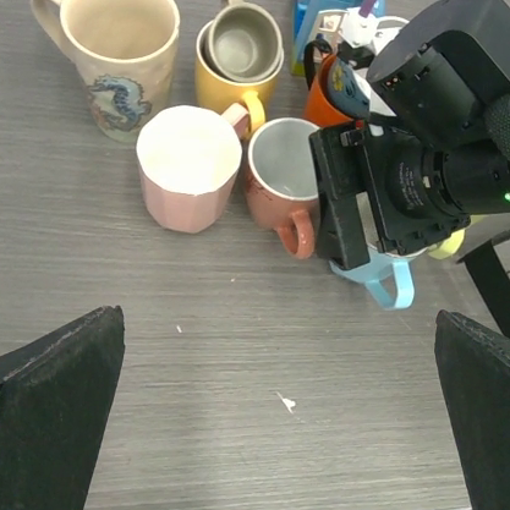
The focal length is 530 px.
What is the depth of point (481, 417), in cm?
11.3
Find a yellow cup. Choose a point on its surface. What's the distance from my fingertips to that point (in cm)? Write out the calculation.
Where the fingertips would meet: pixel (278, 318), depth: about 14.9 cm
Yellow cup: pixel (221, 92), depth: about 47.9 cm
Forward = object depth - fingertip depth = 47.9 - 14.9 = 33.0 cm
Right of the fingertips: about -5.6 cm
Down from the fingertips: about -16.6 cm
Straight-line distance = sqrt(forward^2 + right^2 + down^2) = sqrt(33.0^2 + (-5.6)^2 + (-16.6)^2) = 37.4 cm
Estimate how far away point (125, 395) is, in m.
0.459
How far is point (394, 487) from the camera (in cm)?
47.8
